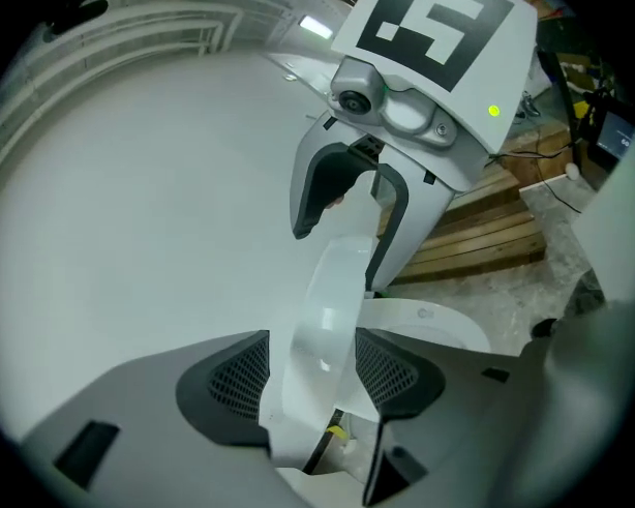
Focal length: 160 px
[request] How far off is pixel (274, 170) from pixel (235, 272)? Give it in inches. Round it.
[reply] 24in.
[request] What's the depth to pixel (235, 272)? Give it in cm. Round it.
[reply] 55cm.
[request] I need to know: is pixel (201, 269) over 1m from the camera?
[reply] No.
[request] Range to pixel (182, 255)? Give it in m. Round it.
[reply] 0.48m.
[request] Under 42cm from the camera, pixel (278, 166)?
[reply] No.
